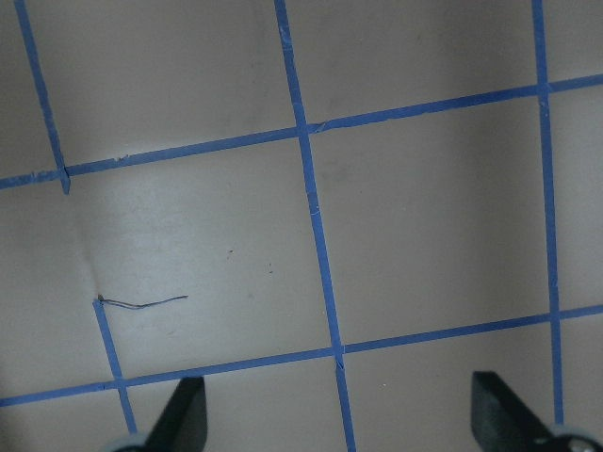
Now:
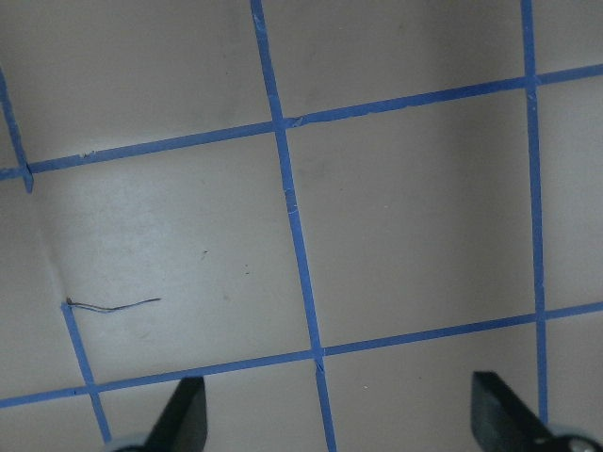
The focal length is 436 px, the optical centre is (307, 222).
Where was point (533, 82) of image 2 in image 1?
[545, 89]
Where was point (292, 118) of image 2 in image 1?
[315, 124]
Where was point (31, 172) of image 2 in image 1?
[68, 175]
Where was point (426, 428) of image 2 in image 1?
[443, 427]
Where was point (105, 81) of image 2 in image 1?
[140, 89]
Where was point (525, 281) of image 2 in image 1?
[539, 281]
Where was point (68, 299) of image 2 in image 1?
[99, 296]
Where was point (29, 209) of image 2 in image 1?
[66, 210]
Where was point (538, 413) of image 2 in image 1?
[551, 413]
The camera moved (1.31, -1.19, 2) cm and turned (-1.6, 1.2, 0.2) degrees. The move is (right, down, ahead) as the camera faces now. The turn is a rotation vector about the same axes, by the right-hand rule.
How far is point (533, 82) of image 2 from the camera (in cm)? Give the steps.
Match in image 1: (545, 89)
Lens distortion: small
Without the rotation = (545, 89) rotated by (1.6, -1.2, -0.2) degrees = (535, 76)
Shift in y = 76 - 82 = -6 px, too small to triangulate
Depth by eye ≈ 41.0 cm
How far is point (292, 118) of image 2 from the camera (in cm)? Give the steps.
Match in image 1: (315, 124)
Lens distortion: small
Without the rotation = (315, 124) rotated by (1.6, -1.2, -0.2) degrees = (306, 111)
Shift in x = 306 - 292 = 14 px
Pixels from centre = 306 - 307 = -1 px
Depth = (focal length × move right - pixels from centre × move ahead) / shift = (436 × 1.31 - (-1) × 2) / 14 = (571.16 - (-2)) / 14 = 573.16 / 14 = 40.9 cm
